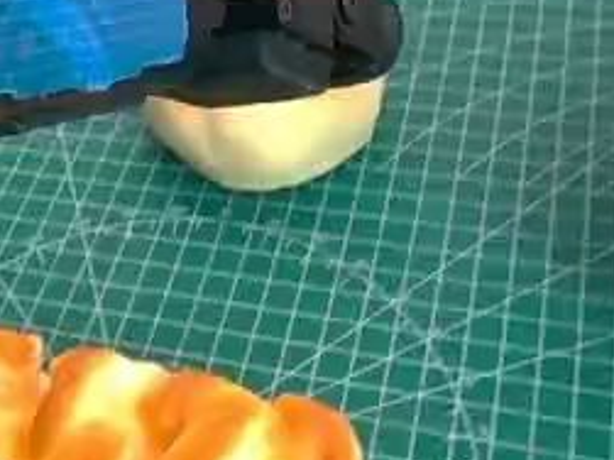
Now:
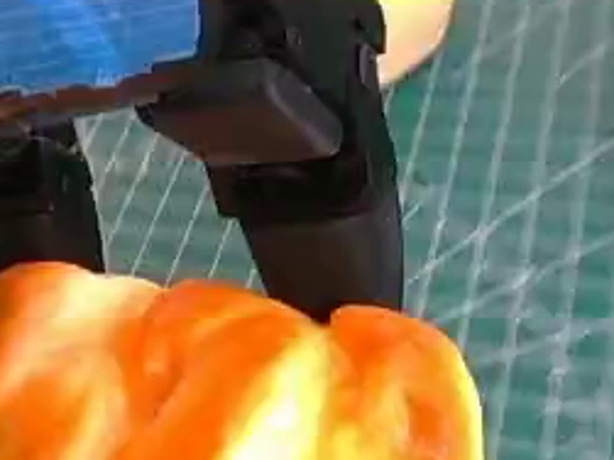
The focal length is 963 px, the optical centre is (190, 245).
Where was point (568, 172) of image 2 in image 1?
[465, 252]
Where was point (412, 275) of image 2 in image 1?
[347, 331]
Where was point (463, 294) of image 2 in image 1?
[386, 347]
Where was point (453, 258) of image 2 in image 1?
[378, 318]
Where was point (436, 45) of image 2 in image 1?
[366, 141]
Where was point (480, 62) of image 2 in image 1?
[400, 158]
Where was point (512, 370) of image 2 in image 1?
[421, 409]
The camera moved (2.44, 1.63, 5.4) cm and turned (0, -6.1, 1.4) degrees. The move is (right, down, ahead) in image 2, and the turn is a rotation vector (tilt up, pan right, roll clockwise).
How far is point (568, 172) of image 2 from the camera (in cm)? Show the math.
In image 1: (465, 252)
Lens distortion: small
With the camera's turn undone = (465, 252) rotated by (0, 6.1, -1.4) degrees = (580, 244)
Shift in y = 244 - 172 = 72 px
Pixels from centre = 244 - 245 = -1 px
Depth = (focal length * move down - pixels from centre * move ahead) / shift = (963 * 1.63 - (-1) * 5.4) / 72 = (1569.69 - (-5.4)) / 72 = 1575.09 / 72 = 21.9 cm
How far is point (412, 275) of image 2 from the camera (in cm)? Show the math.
In image 1: (347, 331)
Lens distortion: small
With the camera's turn undone = (347, 331) rotated by (0, 6.1, -1.4) degrees = (457, 328)
Shift in y = 328 - 275 = 53 px
Pixels from centre = 328 - 245 = 83 px
Depth = (focal length * move down - pixels from centre * move ahead) / shift = (963 * 1.63 - 83 * 5.4) / 53 = (1569.69 - 448.2) / 53 = 1121.49 / 53 = 21.2 cm
